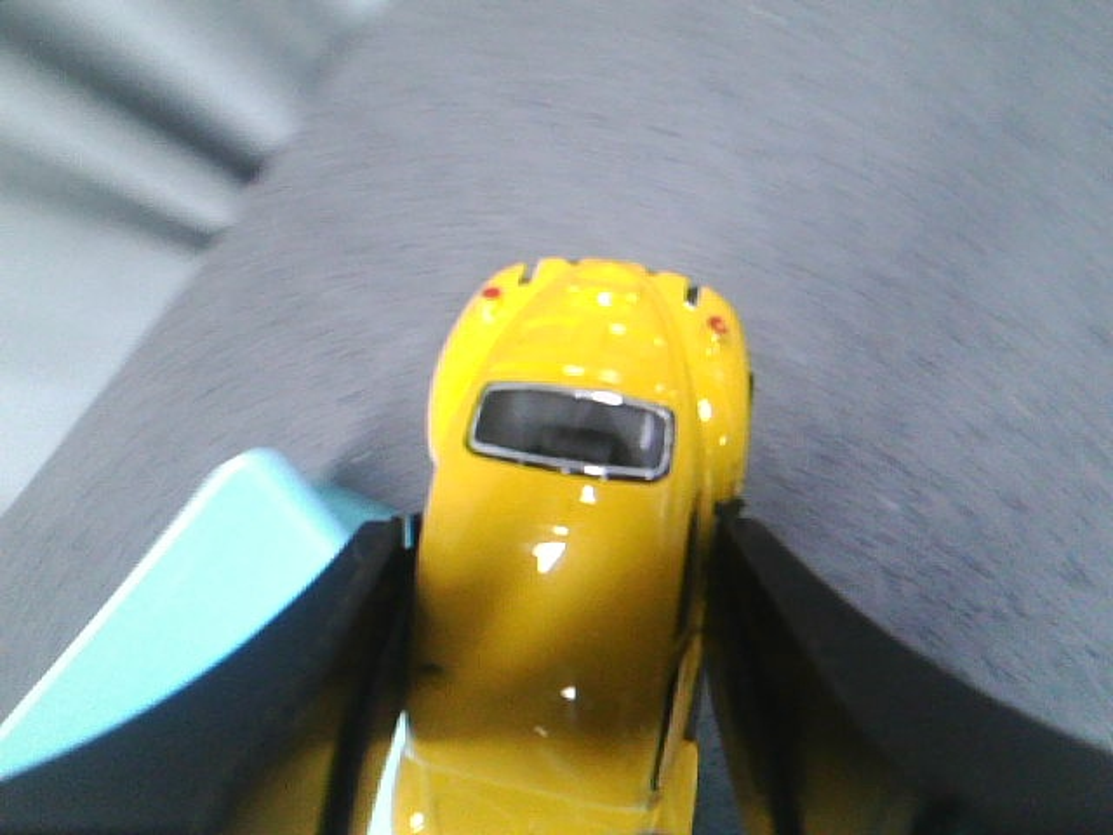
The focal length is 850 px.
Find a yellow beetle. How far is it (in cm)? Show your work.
Position in the image: (588, 399)
Opposite edges: (422, 539), (702, 565)
Size in the image = √((702 − 422)² + (565 − 539)²) = 281 px
Real size ≈ 3.8 cm
Distance from the camera = focal length × real size / size in the image = 850 × 3.8 / 281 = 11.5 cm
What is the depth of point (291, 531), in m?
0.318
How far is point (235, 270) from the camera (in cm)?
46.1
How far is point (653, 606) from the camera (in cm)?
11.0
